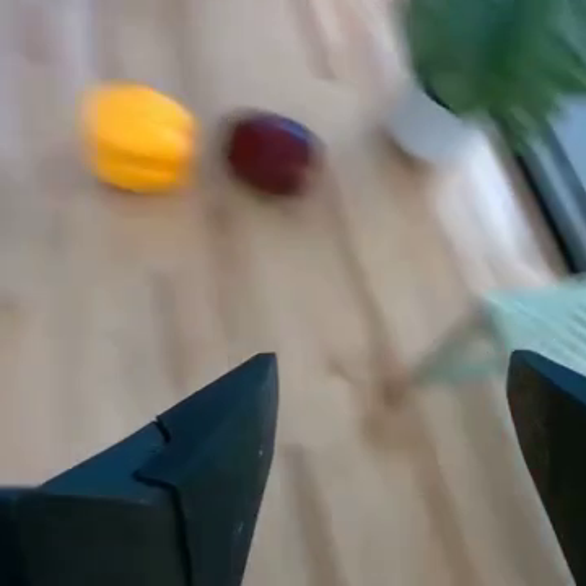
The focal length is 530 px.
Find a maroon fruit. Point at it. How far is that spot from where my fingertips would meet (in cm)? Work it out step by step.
Where the fingertips would meet: at (407, 379), depth ~ 10.9 cm
Maroon fruit: at (272, 145), depth ~ 43.7 cm
Forward = object depth - fingertip depth = 43.7 - 10.9 = 32.8 cm
Right of the fingertips ~ -7.9 cm
Down from the fingertips ~ -13.6 cm
Straight-line distance = sqrt(forward**2 + right**2 + down**2) = sqrt(32.8**2 + (-7.9)**2 + (-13.6)**2) = 36.4 cm
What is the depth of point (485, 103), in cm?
39.3
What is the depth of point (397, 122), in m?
0.53
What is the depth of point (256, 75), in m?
0.54
